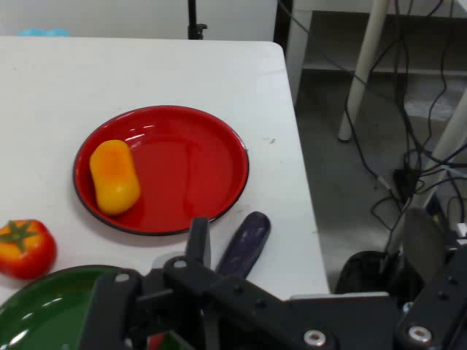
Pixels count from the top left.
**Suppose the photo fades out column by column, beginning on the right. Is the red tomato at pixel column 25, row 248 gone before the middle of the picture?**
No

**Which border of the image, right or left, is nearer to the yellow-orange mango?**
Left

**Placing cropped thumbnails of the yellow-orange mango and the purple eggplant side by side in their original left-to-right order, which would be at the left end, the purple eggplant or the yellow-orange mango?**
The yellow-orange mango

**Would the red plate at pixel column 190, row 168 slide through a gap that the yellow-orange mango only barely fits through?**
No

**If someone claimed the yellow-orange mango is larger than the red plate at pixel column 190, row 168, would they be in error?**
Yes

